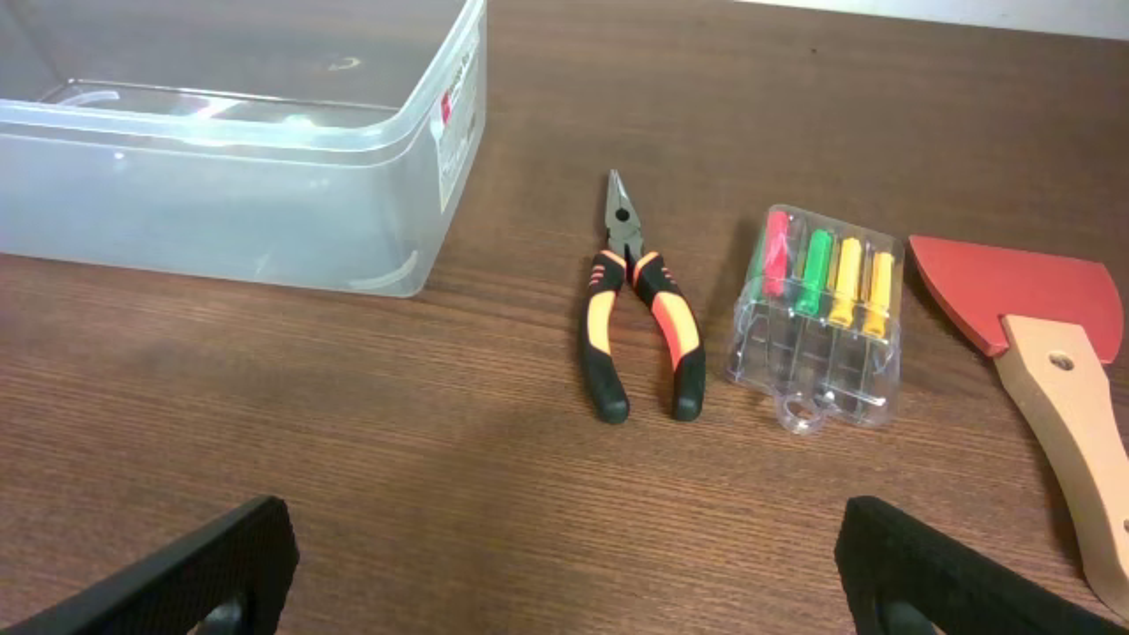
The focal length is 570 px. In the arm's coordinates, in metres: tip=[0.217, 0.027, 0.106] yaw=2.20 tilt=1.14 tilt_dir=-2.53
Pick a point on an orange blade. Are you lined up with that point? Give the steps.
Orange blade: pixel (1027, 283)
Spot straight below the gripper: below the image
Gap right in the image ≈ 0.240 m
Gap up in the image ≈ 0.164 m
Image right, in the arm's axes = (cos(yaw), sin(yaw)) = (cos(2.20), sin(2.20)) = (-0.589, 0.808)
Image up, in the arm's axes = (-sin(yaw), cos(yaw)) = (-0.808, -0.589)
Move = gap right × image right + gap up × image up = 0.240 × (-0.589, 0.808) + 0.164 × (-0.808, -0.589) = (-0.274, 0.097) m
Target = tip + move = (0.217, 0.027) + (-0.274, 0.097) = (-0.057, 0.124) m
Distance to move = √((-0.274)² + 0.097²) = 0.291 m
Lined up (within 0.02 m)? 0.291 ≥ 0.02, so no
